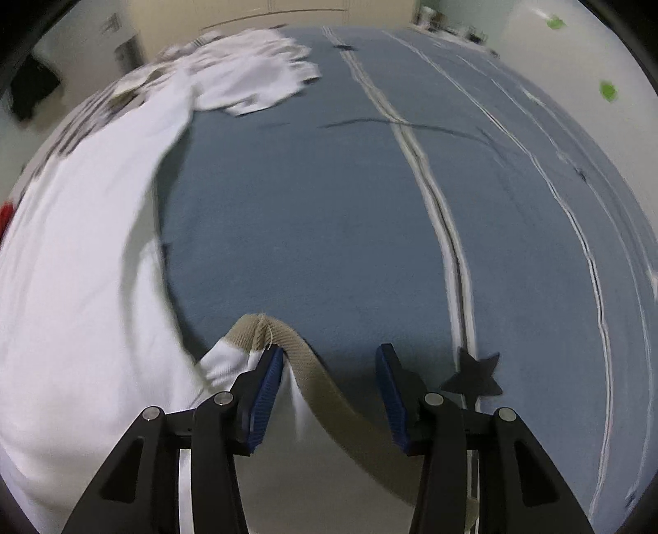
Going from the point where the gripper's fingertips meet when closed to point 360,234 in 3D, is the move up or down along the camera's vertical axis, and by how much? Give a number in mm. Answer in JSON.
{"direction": "up", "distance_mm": 68}

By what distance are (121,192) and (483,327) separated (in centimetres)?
31.8

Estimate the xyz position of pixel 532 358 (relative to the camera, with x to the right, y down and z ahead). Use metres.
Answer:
(0.134, 0.049, 0.124)

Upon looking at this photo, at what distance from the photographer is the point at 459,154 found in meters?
0.197

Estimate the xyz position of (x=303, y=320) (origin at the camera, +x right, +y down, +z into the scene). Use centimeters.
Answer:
(-1.4, 1.9, 13.3)

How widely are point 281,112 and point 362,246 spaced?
7.42 inches

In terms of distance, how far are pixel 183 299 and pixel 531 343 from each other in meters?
0.225

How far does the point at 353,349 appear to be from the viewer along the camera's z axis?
0.417 ft

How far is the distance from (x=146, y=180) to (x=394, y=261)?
0.226m

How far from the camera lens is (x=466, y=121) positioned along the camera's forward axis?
0.755ft

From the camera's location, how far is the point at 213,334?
0.127 metres

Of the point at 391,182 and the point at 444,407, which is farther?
the point at 391,182

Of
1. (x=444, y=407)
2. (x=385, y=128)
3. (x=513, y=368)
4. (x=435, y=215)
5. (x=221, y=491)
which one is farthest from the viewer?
(x=385, y=128)

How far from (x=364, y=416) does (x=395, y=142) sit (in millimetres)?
214

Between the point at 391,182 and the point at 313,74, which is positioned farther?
the point at 313,74

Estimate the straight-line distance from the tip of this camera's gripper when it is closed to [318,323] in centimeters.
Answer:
1.8

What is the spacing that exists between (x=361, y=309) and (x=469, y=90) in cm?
44.1

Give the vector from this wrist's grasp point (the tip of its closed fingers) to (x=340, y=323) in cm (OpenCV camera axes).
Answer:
(0.4, -1.6, 0.3)

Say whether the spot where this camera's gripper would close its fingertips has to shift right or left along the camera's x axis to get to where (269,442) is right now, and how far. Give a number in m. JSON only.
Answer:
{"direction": "left", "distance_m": 0.030}

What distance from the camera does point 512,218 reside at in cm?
16.8

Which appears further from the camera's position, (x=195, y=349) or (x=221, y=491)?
(x=195, y=349)

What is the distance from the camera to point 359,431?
107mm

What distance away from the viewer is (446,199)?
0.170 m

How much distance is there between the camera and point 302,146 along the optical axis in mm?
191

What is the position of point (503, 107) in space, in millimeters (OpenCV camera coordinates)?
(301, -308, 278)

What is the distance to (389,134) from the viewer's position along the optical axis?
20.2 cm

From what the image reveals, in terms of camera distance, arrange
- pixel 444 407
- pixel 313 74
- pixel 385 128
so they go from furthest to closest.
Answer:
pixel 313 74, pixel 385 128, pixel 444 407
